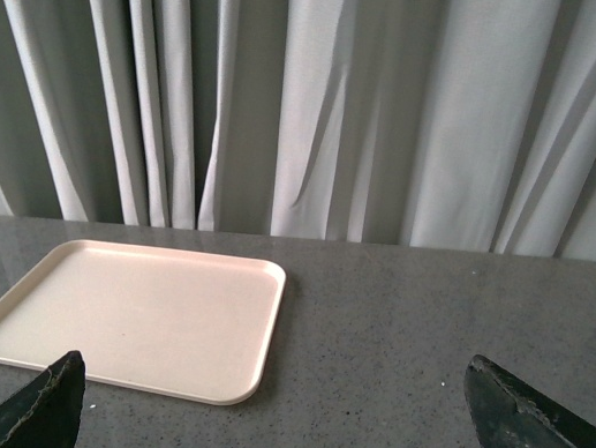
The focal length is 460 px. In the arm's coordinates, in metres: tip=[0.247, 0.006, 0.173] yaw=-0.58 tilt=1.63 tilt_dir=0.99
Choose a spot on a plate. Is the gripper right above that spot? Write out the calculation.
Plate: at (135, 318)
Going straight down, the gripper lands: below the image
Gap right in the image ≈ -0.125 m
Gap up in the image ≈ 0.339 m
Image right, in the arm's axes = (cos(yaw), sin(yaw)) = (cos(-0.58), sin(-0.58)) = (0.836, -0.548)
Image up, in the arm's axes = (-sin(yaw), cos(yaw)) = (0.548, 0.836)
Move = gap right · image right + gap up · image up = -0.125 · (0.836, -0.548) + 0.339 · (0.548, 0.836) = (0.081, 0.352) m
Goal = tip + move = (0.247, 0.006) + (0.081, 0.352) = (0.328, 0.358) m
Distance to move = √(0.081² + 0.352²) = 0.361 m
Lined up (within 0.02 m)? 0.361 ≥ 0.02, so no
